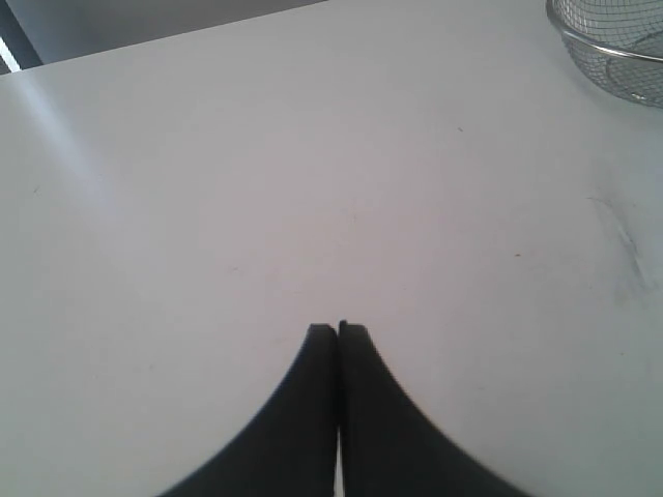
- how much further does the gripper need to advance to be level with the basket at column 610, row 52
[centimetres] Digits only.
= 23.7
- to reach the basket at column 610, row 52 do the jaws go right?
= Yes.
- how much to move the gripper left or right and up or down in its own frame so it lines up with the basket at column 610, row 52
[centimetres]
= 17.3 to the right; 6.0 up
